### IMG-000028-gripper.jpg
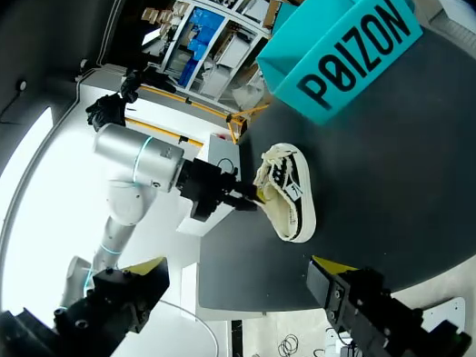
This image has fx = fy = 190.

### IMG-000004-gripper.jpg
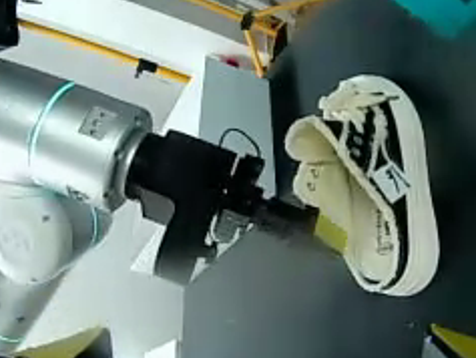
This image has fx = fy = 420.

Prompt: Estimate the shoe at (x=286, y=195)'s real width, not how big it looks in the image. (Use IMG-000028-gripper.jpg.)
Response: 112 millimetres

